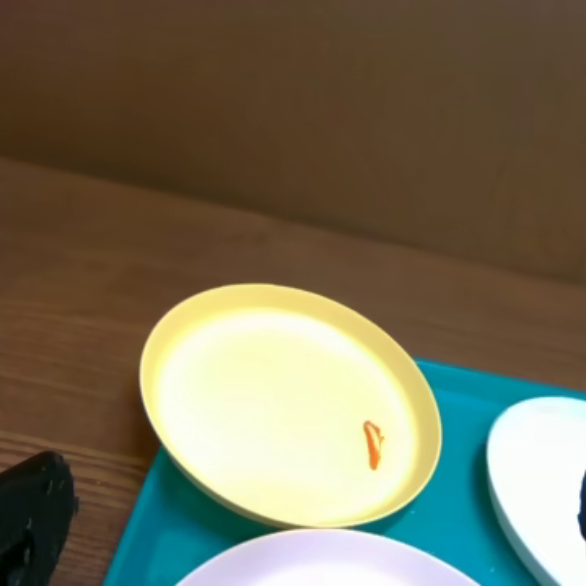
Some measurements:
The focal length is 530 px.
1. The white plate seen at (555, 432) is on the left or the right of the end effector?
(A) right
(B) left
A
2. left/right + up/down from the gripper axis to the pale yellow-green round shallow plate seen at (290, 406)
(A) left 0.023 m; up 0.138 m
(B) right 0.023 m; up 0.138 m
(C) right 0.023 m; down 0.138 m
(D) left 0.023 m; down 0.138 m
D
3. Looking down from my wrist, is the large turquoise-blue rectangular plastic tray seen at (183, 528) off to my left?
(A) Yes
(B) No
A
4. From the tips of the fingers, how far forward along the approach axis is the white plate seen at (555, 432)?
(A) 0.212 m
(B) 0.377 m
A
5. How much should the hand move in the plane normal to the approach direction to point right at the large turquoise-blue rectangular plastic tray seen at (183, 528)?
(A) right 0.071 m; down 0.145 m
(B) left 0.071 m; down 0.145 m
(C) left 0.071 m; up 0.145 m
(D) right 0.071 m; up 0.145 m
B
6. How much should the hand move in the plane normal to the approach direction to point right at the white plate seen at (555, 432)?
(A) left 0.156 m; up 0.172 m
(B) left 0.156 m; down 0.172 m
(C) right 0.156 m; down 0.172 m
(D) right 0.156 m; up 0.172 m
C
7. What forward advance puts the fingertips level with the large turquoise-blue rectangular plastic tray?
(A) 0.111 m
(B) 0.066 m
A
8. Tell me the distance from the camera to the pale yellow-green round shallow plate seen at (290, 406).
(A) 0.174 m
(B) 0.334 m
B
